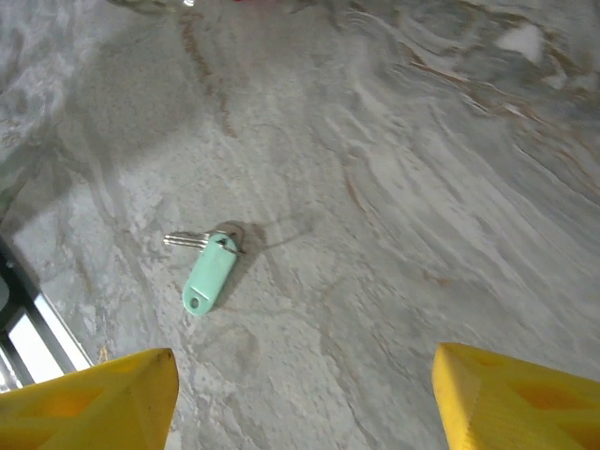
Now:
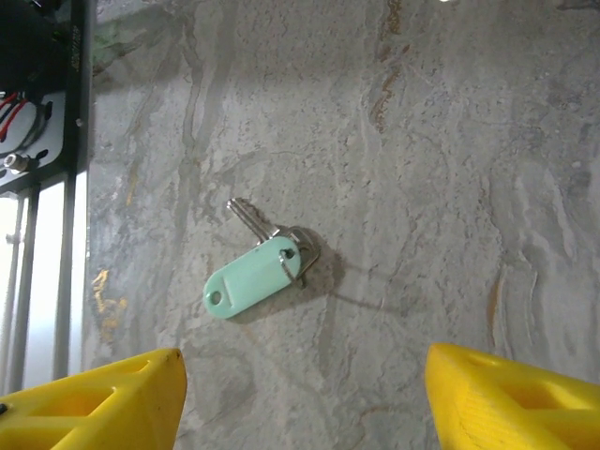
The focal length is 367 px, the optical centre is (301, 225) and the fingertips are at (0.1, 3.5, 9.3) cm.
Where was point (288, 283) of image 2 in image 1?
[235, 259]
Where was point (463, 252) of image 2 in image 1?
[321, 174]
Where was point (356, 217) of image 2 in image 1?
[251, 195]
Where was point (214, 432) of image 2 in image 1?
[245, 382]
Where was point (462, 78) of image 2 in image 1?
[263, 79]
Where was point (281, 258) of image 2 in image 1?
[220, 246]
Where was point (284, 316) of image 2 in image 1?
[244, 281]
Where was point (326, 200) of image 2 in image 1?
[227, 197]
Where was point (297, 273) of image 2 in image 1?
[237, 249]
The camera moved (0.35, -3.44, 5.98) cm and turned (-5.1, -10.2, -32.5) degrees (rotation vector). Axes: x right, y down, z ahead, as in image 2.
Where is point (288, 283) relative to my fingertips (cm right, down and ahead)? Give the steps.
In image 1: (235, 259)
Lens distortion: small
With the camera's turn undone = (235, 259) rotated by (5.1, 10.2, 32.5) degrees = (299, 205)
Disparity in y = 205 - 283 = -78 px
Pixels from centre = 205 - 225 = -20 px
Depth = (focal length * move down - pixels from centre * move ahead) / disparity = (367 * (-3.44) - (-20) * 5.98) / (-78) = (-1262.48 - (-119.6)) / (-78) = -1142.88 / (-78) = 14.7 cm
Right of the camera = (x - centre x) * depth / focal length = (288 - 301) * 14.7 / 367 = -0.5 cm
Down from the camera = (y - centre y) * depth / focal length = (283 - 225) * 14.7 / 367 = 2.3 cm
From the fingertips = (right, down, depth) - fingertips = (-0.5, 2.3, 14.7) - (0.1, 3.5, 9.3) = (-0.6, -1.2, 5.4) cm
Between the fingers? no
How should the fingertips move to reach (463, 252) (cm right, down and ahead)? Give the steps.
In image 1: (321, 174)
Lens distortion: small
With the camera's turn undone = (321, 174) rotated by (5.1, 10.2, 32.5) degrees = (420, 178)
Disparity in y = 178 - 252 = -74 px
Pixels from centre = 178 - 225 = -47 px
Depth = (focal length * move down - pixels from centre * move ahead) / disparity = (367 * (-3.44) - (-47) * 5.98) / (-74) = (-1262.48 - (-281.06)) / (-74) = -981.42 / (-74) = 13.3 cm
Right of the camera = (x - centre x) * depth / focal length = (463 - 301) * 13.3 / 367 = 5.9 cm
Down from the camera = (y - centre y) * depth / focal length = (252 - 225) * 13.3 / 367 = 1.0 cm
From the fingertips = (right, down, depth) - fingertips = (5.9, 1.0, 13.3) - (0.1, 3.5, 9.3) = (5.8, -2.5, 4.0) cm
Between the fingers? no
